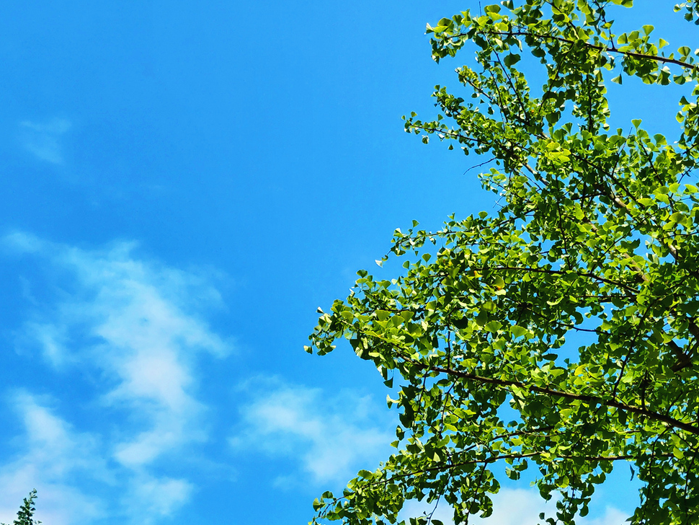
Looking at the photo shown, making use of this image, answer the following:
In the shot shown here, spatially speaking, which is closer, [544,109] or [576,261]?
[576,261]

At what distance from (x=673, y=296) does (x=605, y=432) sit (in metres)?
1.08

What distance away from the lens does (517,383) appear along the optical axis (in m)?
5.29

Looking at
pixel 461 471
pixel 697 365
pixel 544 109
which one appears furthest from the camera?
pixel 544 109

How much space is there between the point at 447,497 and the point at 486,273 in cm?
185

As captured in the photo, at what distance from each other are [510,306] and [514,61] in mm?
2228

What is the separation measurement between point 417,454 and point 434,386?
572 millimetres

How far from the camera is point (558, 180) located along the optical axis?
6831 mm

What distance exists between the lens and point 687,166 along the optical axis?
6.48m

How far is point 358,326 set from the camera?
5181mm

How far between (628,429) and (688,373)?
0.79 metres

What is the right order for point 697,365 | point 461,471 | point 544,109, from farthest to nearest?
point 544,109
point 461,471
point 697,365

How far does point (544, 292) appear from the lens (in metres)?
5.39

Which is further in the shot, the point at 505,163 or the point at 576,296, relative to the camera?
the point at 505,163

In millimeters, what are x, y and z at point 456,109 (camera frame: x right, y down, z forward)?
(1177, -1600, 8161)

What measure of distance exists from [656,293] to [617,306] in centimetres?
76

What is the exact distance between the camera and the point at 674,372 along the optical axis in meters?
4.76

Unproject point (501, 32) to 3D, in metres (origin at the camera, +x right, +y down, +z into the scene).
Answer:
(1.28, -1.87, 6.36)

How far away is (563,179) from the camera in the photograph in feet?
22.4

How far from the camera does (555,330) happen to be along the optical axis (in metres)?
5.82

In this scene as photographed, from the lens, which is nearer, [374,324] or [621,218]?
[374,324]

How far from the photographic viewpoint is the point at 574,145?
6568 millimetres

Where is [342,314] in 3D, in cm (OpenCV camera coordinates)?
(-4, 41, 551)
